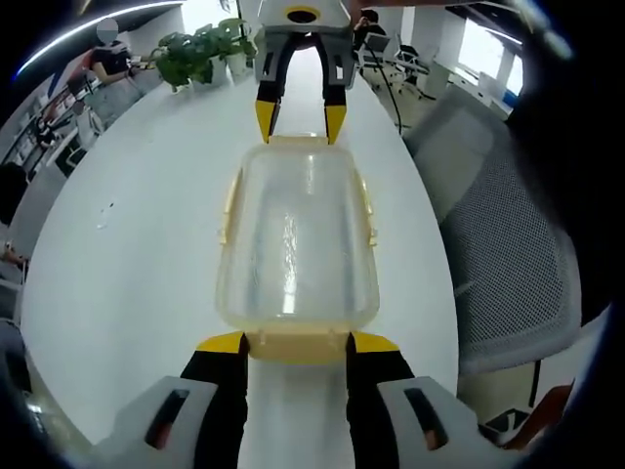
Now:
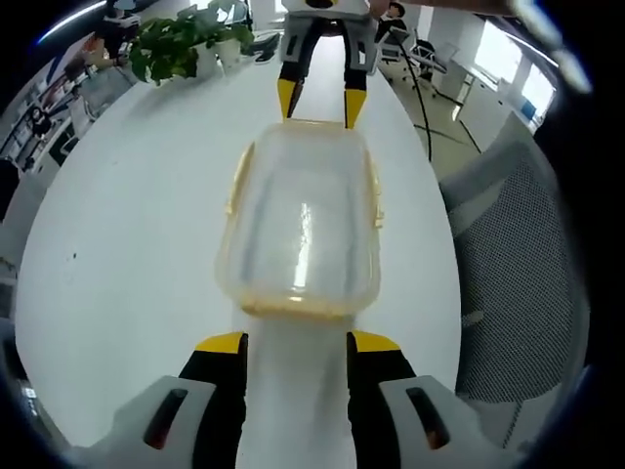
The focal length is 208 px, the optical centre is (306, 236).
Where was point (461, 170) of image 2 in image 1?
[416, 123]
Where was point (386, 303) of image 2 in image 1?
[368, 192]
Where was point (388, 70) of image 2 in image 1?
[372, 77]
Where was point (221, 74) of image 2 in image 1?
[229, 83]
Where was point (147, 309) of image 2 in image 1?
[187, 215]
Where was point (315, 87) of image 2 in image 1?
[307, 87]
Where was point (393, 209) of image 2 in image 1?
[366, 147]
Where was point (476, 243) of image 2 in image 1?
[435, 166]
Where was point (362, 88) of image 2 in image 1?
moved
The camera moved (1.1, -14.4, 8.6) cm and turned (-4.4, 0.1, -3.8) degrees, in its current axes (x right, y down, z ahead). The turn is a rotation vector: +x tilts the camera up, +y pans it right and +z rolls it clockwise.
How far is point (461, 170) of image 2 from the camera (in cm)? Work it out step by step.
Match in image 1: (416, 123)
Lens distortion: too large to triangulate
Depth ≈ 23.1 cm
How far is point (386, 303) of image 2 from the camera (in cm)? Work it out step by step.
Match in image 1: (368, 192)
Lens distortion: too large to triangulate
Depth ≈ 18.9 cm
